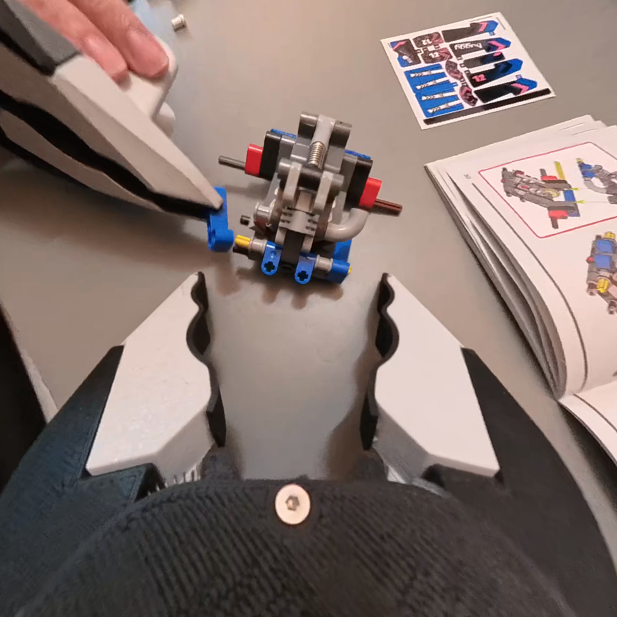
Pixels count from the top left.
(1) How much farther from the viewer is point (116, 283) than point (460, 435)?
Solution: by 89 mm
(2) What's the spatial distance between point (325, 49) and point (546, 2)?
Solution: Around 156 mm, point to point.
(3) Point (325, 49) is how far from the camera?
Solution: About 197 mm from the camera.
